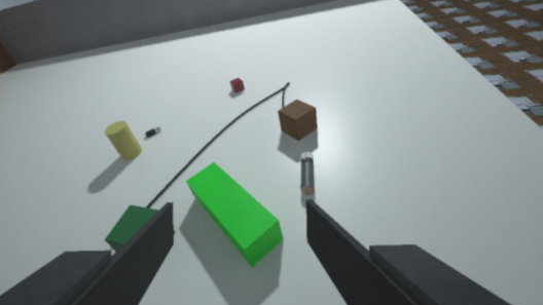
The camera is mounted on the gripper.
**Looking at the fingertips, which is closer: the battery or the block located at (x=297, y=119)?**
the battery

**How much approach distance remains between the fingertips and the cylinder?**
13.7 inches

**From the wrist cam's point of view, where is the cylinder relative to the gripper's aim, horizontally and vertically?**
8.3 inches left, then 1.4 inches up

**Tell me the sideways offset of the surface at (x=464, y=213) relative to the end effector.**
9.7 inches right

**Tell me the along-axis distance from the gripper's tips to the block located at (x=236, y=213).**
6.8 inches

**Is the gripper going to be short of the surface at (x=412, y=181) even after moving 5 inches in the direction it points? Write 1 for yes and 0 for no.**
1

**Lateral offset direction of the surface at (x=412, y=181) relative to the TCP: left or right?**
right

